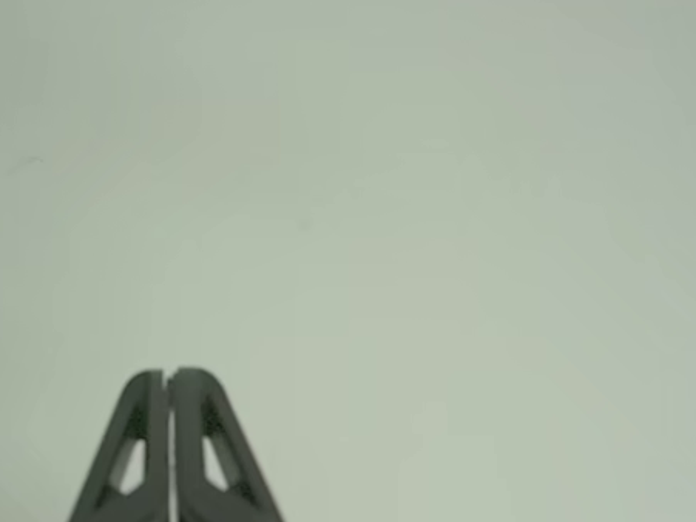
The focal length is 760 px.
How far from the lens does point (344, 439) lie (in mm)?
768

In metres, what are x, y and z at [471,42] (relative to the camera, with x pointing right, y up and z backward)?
(0.089, 0.165, -0.633)

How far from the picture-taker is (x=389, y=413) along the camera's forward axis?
76.4cm

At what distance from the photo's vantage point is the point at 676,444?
83.1cm

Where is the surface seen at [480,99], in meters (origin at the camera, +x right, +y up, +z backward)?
(0.100, 0.126, -0.652)

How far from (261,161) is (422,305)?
20.1 cm

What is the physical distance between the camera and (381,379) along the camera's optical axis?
0.745 metres

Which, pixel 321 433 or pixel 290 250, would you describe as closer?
pixel 290 250

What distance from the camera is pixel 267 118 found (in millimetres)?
624

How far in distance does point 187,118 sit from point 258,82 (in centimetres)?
6.2

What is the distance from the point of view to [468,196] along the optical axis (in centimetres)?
68.5

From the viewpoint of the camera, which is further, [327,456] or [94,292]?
[327,456]

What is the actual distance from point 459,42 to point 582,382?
0.349 meters

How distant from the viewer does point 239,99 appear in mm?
613

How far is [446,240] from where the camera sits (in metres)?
0.698

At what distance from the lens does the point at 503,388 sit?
2.533 ft

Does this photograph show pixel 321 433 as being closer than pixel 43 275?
No

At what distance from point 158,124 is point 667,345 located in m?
0.510

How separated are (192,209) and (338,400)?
0.800ft

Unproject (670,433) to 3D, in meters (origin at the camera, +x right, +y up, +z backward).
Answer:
(0.310, -0.172, -0.823)

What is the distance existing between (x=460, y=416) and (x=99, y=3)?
0.505 metres
